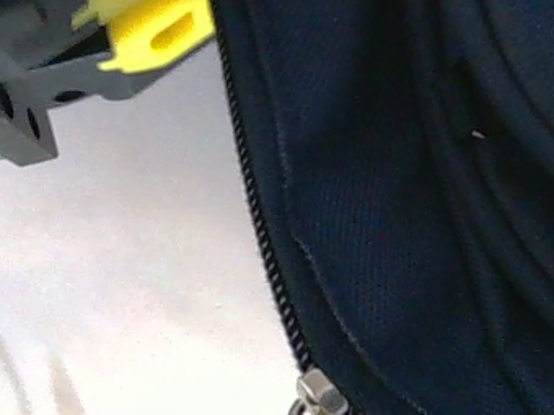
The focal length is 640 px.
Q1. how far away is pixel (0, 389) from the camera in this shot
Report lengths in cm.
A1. It's about 25.8 cm away.

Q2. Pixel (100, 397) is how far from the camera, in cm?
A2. That's 23.2 cm.

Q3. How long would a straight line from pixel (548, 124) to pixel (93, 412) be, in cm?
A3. Roughly 19.0 cm.

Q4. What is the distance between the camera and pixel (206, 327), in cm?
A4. Depth: 20.6 cm.

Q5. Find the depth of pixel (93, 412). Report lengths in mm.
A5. About 233 mm.

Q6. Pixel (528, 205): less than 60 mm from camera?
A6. no

